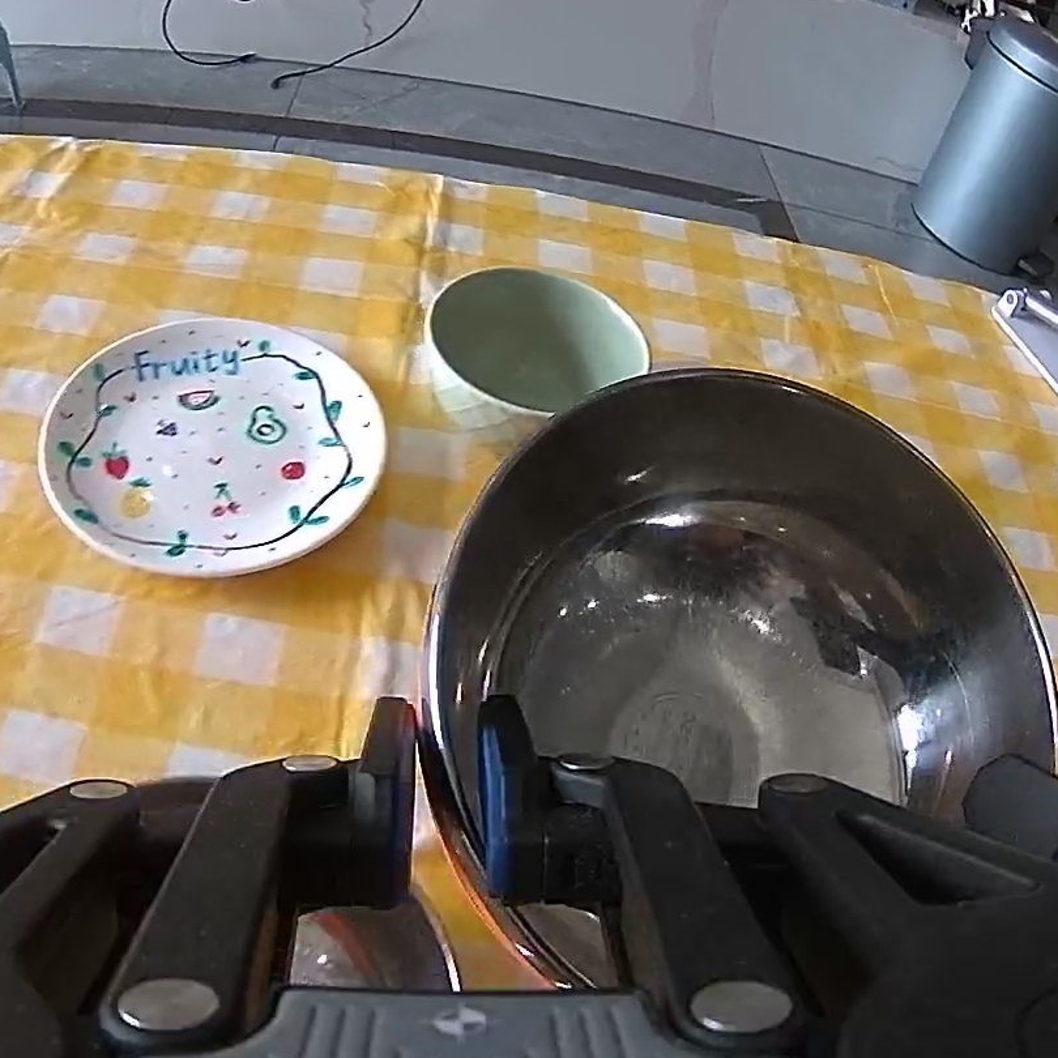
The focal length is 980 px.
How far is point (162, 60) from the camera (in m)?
1.48
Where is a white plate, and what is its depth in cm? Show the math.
Pixel: (203, 446)
Edge pixels: (39, 447), (385, 447)
Apparent size = 385 − 39 = 346 px
True size ≈ 14.9 cm
Depth = focal length × true size / apparent size = 980 × 14.9 / 346 = 42.2 cm
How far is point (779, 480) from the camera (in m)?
0.19
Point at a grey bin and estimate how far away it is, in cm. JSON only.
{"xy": [1037, 97], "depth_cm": 125.1}
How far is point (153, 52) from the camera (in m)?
1.49
